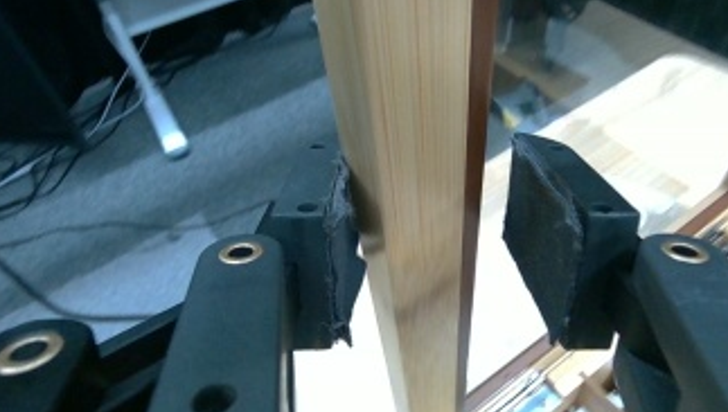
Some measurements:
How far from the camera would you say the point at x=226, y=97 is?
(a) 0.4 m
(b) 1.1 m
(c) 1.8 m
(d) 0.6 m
c
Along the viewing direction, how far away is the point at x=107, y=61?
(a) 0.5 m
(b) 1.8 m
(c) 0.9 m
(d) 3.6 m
b
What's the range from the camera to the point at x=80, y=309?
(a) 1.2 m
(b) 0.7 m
a
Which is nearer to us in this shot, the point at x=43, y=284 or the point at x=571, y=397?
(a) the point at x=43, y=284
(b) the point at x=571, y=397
b
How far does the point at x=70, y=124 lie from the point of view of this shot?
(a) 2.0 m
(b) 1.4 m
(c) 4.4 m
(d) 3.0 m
b
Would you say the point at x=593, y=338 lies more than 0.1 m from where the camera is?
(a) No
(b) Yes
a
